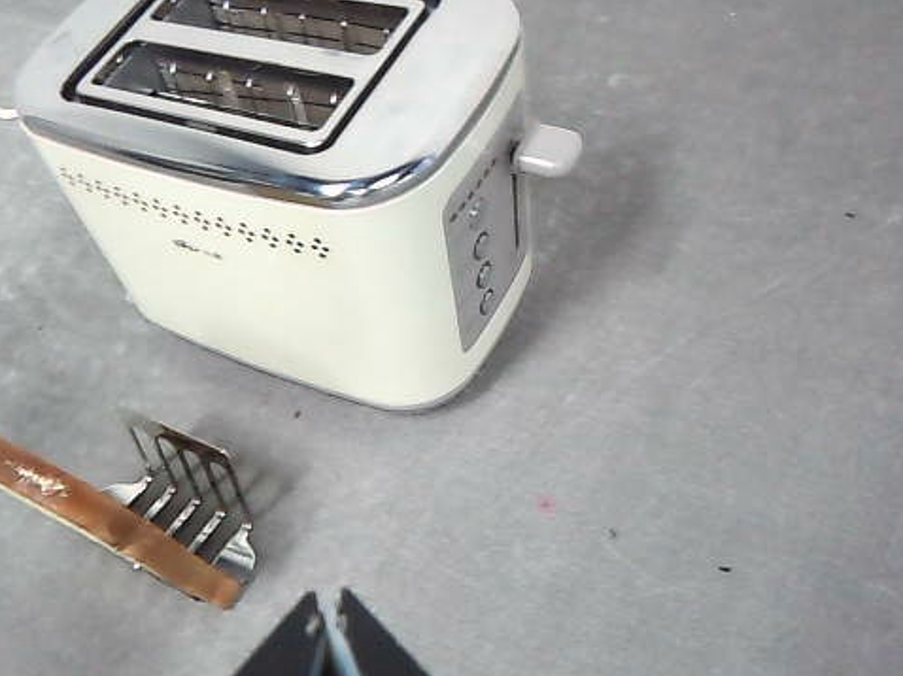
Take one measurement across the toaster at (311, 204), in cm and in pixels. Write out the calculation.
Real size ≈ 24.5 cm
Edge pixels: (72, 204), (529, 204)
Apparent size = 529 − 72 = 457 px
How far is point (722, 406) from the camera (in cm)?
45.6
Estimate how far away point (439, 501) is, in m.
0.464
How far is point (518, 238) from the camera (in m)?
0.461
